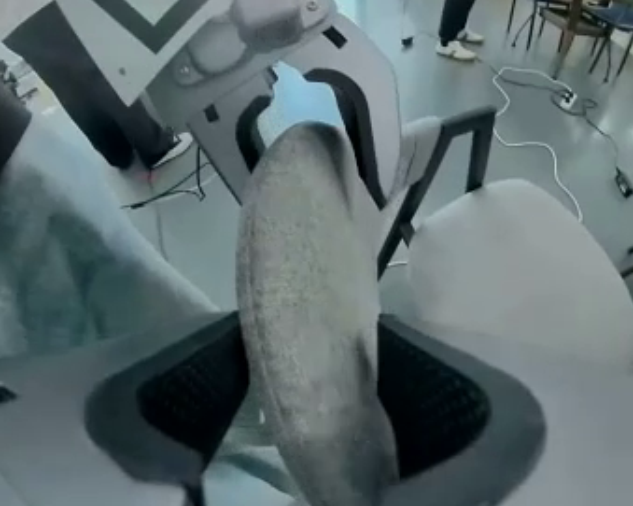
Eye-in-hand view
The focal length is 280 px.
Prompt: Estimate depth: the spot at (538, 27). Tell me briefly.
Response: 148.2 centimetres, roughly.

Prompt: How much more distant than the spot at (271, 12) is the spot at (503, 103)? Answer in a sentence.
Response: Depth difference is 112.6 centimetres.

Prompt: what's the real distance the spot at (538, 27) to the spot at (116, 17)
Tell me briefly.
Response: Roughly 300.4 centimetres.

Prompt: The spot at (378, 70) is it farther from camera than the spot at (484, 56)?
Response: no

Prompt: So how far away from us is the spot at (204, 366) in this picture? Answer in a sentence.
Response: The camera is 7.3 centimetres from the spot at (204, 366).

